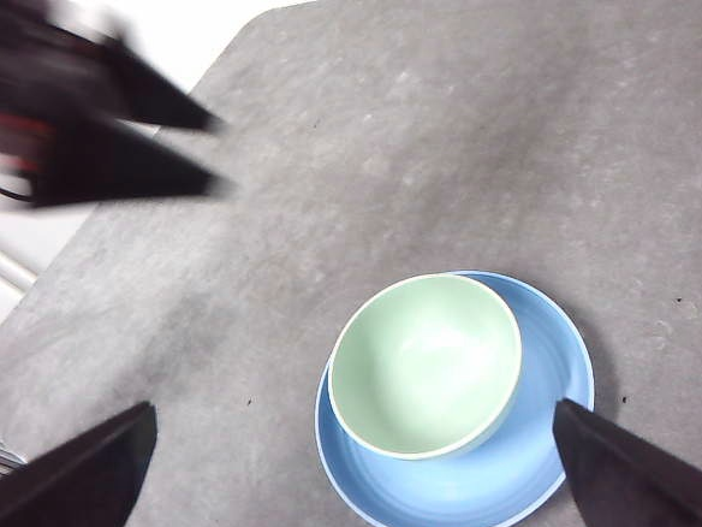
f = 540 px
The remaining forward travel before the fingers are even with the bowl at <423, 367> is 26.3 centimetres.
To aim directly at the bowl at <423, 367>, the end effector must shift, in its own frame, down.
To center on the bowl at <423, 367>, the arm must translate right.
